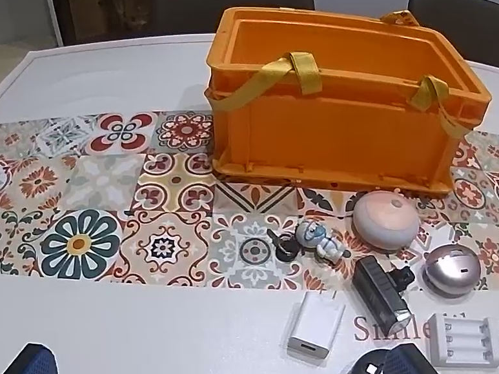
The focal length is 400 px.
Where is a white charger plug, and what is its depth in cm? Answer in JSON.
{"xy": [315, 333], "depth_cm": 31.1}
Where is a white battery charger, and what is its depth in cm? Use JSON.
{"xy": [467, 340], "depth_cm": 30.9}
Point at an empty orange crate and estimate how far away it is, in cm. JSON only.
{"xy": [345, 120], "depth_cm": 37.4}
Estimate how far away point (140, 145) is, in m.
0.511
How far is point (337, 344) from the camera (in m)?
0.325
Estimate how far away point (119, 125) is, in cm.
54.4
